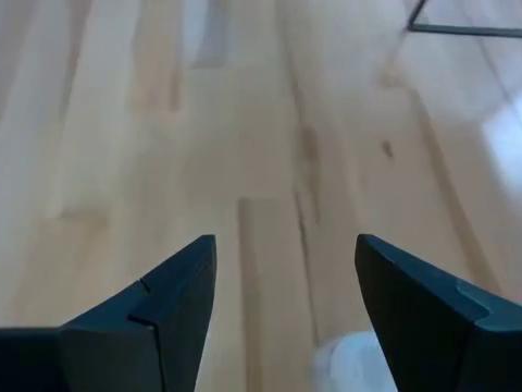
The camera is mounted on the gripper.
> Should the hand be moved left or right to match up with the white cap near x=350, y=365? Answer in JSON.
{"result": "right"}
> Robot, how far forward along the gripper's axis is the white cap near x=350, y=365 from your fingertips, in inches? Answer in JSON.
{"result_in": 2.6}
